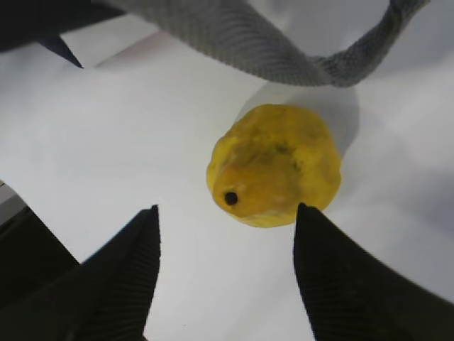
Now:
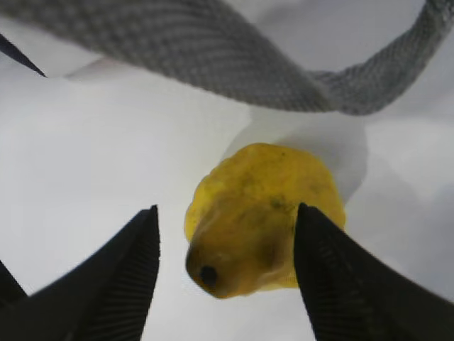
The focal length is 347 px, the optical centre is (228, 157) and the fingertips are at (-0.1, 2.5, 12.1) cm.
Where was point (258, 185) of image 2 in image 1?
[265, 135]
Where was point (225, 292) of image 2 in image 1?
[246, 210]
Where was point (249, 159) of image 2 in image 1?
[256, 117]
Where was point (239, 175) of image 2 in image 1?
[249, 129]
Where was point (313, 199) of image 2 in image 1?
[312, 144]
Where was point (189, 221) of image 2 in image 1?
[210, 173]
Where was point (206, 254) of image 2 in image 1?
[227, 184]
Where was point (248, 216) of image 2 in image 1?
[258, 157]
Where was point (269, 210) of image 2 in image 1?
[275, 152]
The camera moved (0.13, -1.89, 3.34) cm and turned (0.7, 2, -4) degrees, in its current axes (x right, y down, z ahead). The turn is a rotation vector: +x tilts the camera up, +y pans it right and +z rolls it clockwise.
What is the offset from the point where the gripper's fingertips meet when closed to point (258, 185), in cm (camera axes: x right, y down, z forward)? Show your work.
Same point in image 1: (265, 135)
Lens distortion: small
With the camera's turn undone = (265, 135) rotated by (-0.7, -2, 4) degrees = (254, 142)
Shift in y = 142 - 185 = -43 px
Pixels from centre = 142 - 157 = -15 px
Depth = (focal length * move down - pixels from centre * move ahead) / shift = (347 * (-1.89) - (-15) * 3.34) / (-43) = (-655.83 - (-50.1)) / (-43) = -605.73 / (-43) = 14.1 cm
Right of the camera = (x - centre x) * depth / focal length = (258 - 228) * 14.1 / 347 = 1.2 cm
Down from the camera = (y - centre y) * depth / focal length = (185 - 157) * 14.1 / 347 = 1.1 cm
From the fingertips = (right, down, depth) - fingertips = (1.2, 1.1, 14.1) - (-0.1, 2.5, 12.1) = (1.3, -1.4, 2.0) cm
Between the fingers? no
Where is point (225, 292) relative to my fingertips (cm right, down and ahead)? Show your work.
Same point in image 1: (246, 210)
Lens distortion: small
With the camera's turn undone = (246, 210) rotated by (-0.7, -2, 4) degrees = (230, 215)
Shift in y = 215 - 292 = -77 px
Pixels from centre = 215 - 157 = 58 px
Depth = (focal length * move down - pixels from centre * move ahead) / shift = (347 * (-1.89) - 58 * 3.34) / (-77) = (-655.83 - 193.72) / (-77) = -849.55 / (-77) = 11.0 cm
Right of the camera = (x - centre x) * depth / focal length = (225 - 228) * 11.0 / 347 = -0.1 cm
Down from the camera = (y - centre y) * depth / focal length = (292 - 157) * 11.0 / 347 = 4.3 cm
From the fingertips = (right, down, depth) - fingertips = (-0.1, 4.3, 11.0) - (-0.1, 2.5, 12.1) = (0.0, 1.8, -1.1) cm
Between the fingers? maybe
